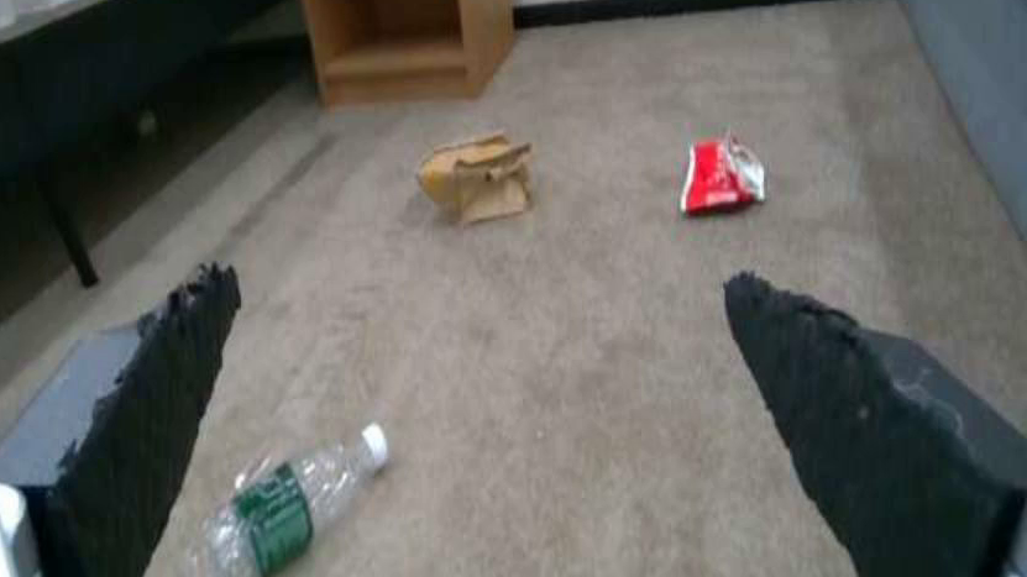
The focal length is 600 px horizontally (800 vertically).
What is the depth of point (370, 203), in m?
1.065
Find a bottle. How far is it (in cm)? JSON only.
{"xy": [267, 526], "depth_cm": 52.7}
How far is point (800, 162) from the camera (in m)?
0.889
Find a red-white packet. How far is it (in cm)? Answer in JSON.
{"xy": [724, 177], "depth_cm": 85.6}
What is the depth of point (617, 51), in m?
1.368
